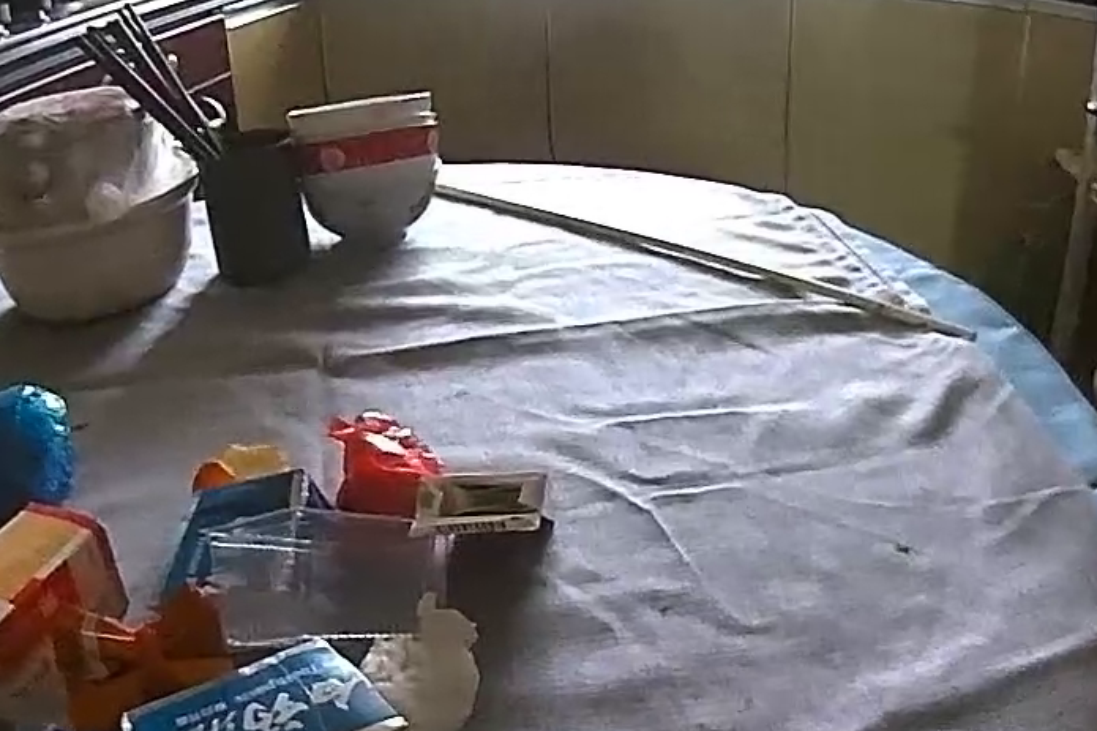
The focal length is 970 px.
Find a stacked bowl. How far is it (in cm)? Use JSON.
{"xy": [366, 179], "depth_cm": 69.8}
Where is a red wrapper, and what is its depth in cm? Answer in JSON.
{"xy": [384, 455], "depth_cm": 40.3}
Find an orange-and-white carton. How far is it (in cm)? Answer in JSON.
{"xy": [16, 600], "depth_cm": 33.9}
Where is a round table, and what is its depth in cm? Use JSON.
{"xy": [706, 600], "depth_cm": 38.8}
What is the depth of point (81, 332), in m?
0.66
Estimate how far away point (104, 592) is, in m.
0.38
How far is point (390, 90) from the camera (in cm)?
171.8
